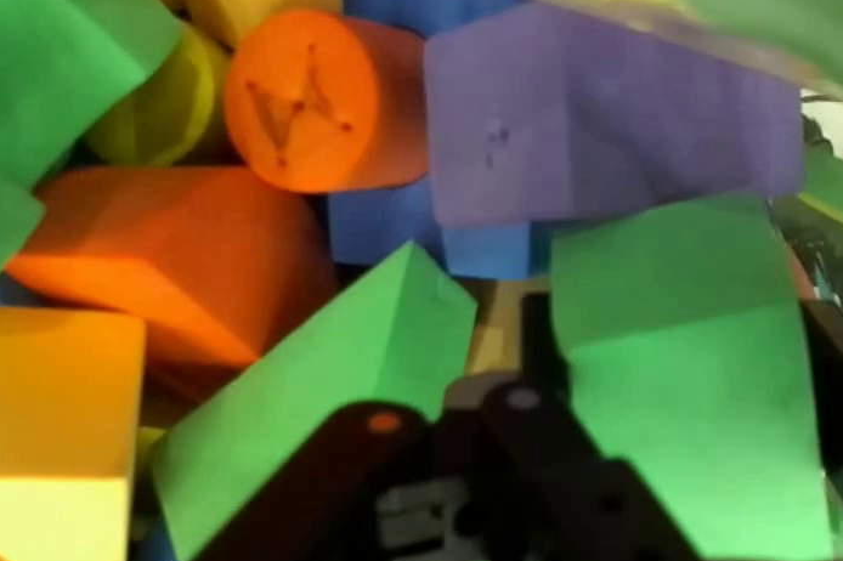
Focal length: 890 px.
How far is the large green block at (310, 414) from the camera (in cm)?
19.5
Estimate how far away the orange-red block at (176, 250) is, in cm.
19.7
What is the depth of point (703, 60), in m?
0.168
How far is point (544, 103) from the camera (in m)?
0.163
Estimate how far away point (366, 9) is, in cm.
21.2
